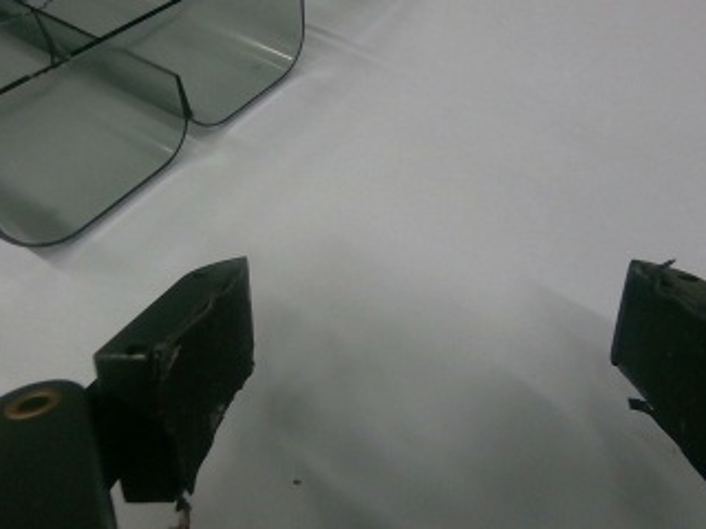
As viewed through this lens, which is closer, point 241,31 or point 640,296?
point 640,296

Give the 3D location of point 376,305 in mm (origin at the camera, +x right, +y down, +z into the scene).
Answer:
(6, 11, 129)

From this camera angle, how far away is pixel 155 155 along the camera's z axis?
6.13 inches

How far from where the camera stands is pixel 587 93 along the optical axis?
0.19m

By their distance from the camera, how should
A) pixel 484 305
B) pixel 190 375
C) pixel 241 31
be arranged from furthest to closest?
1. pixel 241 31
2. pixel 484 305
3. pixel 190 375

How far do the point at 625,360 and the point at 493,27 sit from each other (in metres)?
0.18

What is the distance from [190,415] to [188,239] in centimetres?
7.9

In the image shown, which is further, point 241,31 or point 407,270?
point 241,31

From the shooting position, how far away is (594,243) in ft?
0.47

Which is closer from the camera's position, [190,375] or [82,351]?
[190,375]

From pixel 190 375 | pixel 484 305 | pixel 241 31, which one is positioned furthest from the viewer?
pixel 241 31

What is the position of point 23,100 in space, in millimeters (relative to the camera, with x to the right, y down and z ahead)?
(-112, -56, 171)

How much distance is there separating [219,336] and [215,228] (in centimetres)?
7.0

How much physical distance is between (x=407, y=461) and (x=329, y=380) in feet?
0.09

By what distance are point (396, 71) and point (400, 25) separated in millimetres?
37

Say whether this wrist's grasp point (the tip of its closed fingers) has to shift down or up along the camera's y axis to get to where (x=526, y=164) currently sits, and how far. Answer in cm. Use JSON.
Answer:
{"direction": "up", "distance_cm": 4.1}

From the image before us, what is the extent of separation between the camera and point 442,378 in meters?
0.12

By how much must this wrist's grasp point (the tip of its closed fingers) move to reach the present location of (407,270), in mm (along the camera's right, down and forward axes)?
(-1, -5, 24)

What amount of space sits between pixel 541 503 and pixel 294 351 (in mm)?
66

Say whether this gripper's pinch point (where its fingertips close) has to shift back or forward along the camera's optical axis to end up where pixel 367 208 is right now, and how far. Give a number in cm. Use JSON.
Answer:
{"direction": "forward", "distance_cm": 3.7}

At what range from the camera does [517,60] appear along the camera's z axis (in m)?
0.20

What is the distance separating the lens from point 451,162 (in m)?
0.16

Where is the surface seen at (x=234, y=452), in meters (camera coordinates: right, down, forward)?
(-0.026, 0.042, 0.107)

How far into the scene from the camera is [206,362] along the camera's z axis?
0.247ft

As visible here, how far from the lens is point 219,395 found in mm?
79

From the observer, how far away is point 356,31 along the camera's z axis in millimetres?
207

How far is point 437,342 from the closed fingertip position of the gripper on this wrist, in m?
0.02
